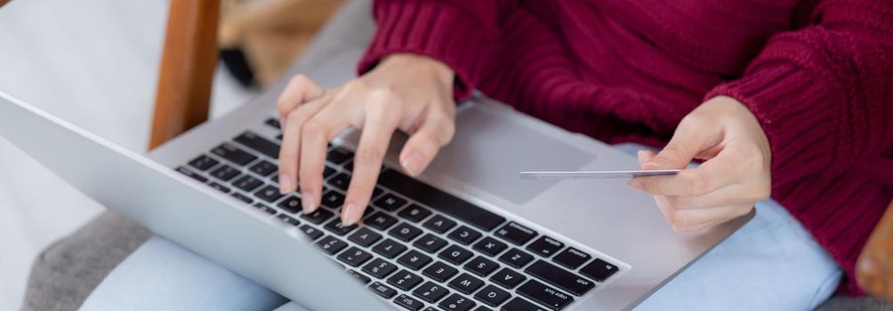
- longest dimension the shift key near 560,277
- 3.8 cm
